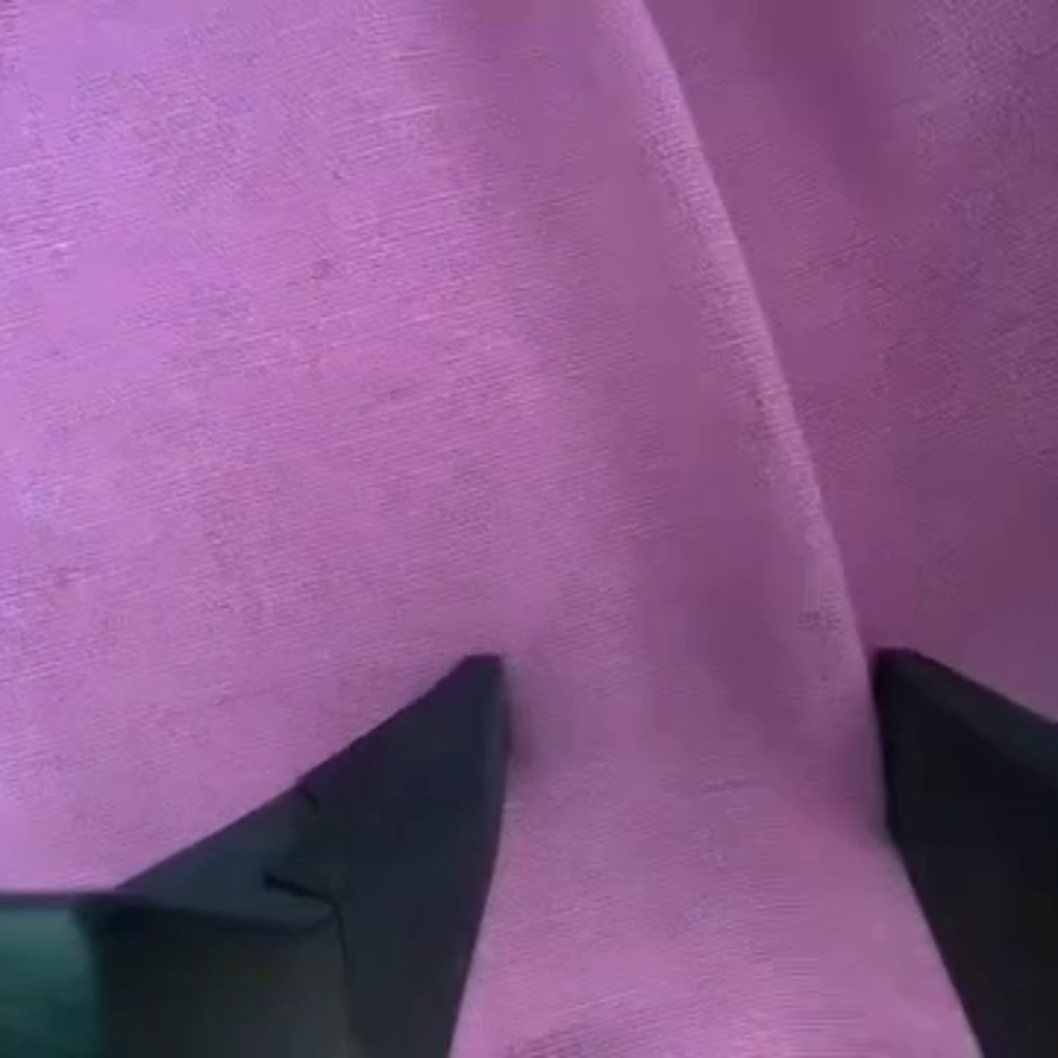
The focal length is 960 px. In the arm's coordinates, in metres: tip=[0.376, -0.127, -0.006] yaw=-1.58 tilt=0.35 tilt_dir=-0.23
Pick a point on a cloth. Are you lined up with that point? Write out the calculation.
Cloth: pixel (530, 386)
Where the gripper would land: (680, 704)
Error right in the image ≈ -0.017 m
Error up in the image ≈ 0.036 m
Image right, in the arm's axes = (cos(yaw), sin(yaw)) = (cos(-1.58), sin(-1.58)) = (-0.009, -1.000)
Image up, in the arm's axes = (-sin(yaw), cos(yaw)) = (1.000, -0.009)
Move = error right * image right + error up * image up = -0.017 * (-0.009, -1.000) + 0.036 * (1.000, -0.009) = (0.036, 0.017) m
Target = tip + move = (0.376, -0.127) + (0.036, 0.017) = (0.412, -0.110) m
Distance to move = sqrt(0.036^2 + 0.017^2) = 0.040 m
Lined up (within 0.02 m)? 0.040 >= 0.02, so no
